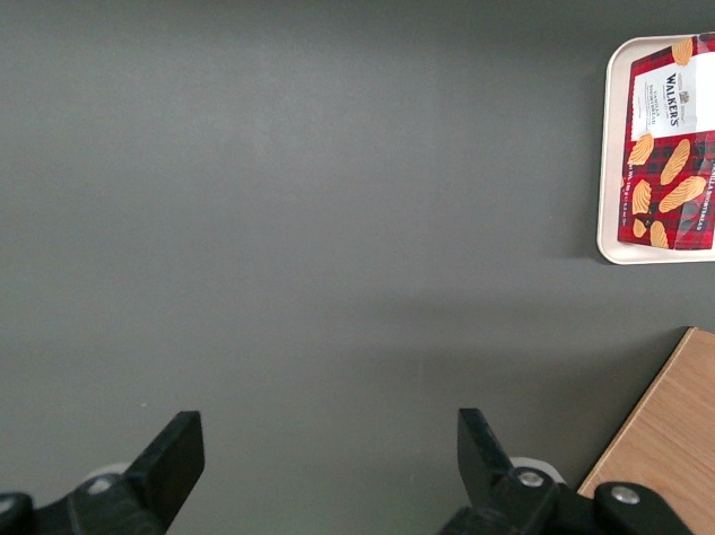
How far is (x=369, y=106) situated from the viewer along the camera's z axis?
53.2 centimetres

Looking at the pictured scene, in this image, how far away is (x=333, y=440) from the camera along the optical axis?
613 millimetres

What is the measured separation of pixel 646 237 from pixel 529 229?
0.418 feet

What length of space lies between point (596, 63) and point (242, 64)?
0.421 m

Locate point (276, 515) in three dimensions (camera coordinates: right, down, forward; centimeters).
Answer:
(-12.0, 36.6, 63.8)

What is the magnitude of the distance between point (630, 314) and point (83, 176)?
72.9 cm

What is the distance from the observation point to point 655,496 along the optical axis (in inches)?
3.72

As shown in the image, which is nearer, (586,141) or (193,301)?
(586,141)

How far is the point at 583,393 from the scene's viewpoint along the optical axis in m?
0.591

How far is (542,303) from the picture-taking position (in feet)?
1.866

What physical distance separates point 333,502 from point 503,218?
46.8 cm

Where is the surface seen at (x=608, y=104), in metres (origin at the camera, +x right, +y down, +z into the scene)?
(0.300, -0.195, 0.522)

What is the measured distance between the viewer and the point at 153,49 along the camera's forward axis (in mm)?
526

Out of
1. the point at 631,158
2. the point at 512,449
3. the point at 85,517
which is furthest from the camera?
the point at 512,449

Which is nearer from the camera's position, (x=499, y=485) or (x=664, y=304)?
(x=499, y=485)

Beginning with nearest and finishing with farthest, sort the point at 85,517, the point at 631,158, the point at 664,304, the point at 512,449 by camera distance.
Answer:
the point at 85,517 < the point at 631,158 < the point at 664,304 < the point at 512,449

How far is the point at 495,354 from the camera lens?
0.584 meters

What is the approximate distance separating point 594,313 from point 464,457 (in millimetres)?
511

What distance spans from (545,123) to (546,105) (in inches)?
0.82

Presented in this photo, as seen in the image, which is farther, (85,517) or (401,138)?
(401,138)

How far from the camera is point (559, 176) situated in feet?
1.772

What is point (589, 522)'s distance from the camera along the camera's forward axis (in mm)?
95

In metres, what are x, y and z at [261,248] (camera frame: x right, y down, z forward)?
(-0.124, -0.024, 0.566)
